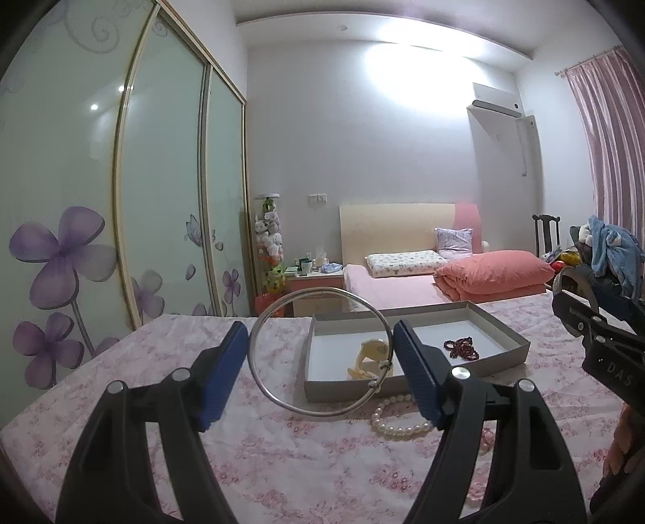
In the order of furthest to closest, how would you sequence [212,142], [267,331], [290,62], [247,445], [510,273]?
[290,62] → [212,142] → [510,273] → [267,331] → [247,445]

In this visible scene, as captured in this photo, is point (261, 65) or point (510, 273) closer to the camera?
point (510, 273)

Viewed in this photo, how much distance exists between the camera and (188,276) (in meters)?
1.290

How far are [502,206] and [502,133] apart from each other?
920mm

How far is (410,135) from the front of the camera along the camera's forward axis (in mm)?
2149

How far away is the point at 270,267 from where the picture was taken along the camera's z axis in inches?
88.25

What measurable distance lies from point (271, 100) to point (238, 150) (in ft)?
2.213

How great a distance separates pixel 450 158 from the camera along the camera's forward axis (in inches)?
85.25

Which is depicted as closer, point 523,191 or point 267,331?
point 267,331

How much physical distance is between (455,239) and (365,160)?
114.2 centimetres

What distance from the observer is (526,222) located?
2212 millimetres

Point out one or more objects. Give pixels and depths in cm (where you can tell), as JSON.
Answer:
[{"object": "bangle", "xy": [257, 362]}, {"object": "floral cloth", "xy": [161, 362], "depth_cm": 33.2}]

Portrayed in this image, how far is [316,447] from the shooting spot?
0.193 metres

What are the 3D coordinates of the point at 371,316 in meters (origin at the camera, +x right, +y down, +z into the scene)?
(0.092, 0.101, 0.453)

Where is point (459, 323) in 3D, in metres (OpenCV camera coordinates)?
(0.269, 0.119, 0.423)

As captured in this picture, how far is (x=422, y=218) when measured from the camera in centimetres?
221.2

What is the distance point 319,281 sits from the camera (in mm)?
2055

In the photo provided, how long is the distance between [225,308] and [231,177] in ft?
3.559
